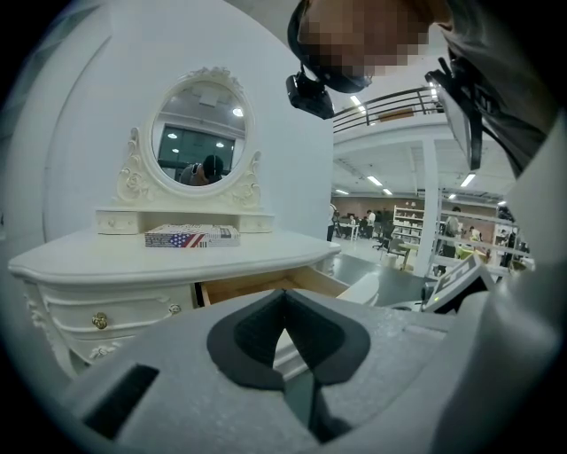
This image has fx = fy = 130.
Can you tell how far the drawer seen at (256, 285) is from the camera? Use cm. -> about 39.7 centimeters
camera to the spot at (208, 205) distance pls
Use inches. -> about 21.5 inches
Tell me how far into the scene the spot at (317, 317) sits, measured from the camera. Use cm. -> about 6.2 centimeters
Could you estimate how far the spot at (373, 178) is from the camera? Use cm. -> about 410.6 centimeters
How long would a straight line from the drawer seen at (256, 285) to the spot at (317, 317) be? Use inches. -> about 14.9 inches
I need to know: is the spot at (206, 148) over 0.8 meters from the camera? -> no
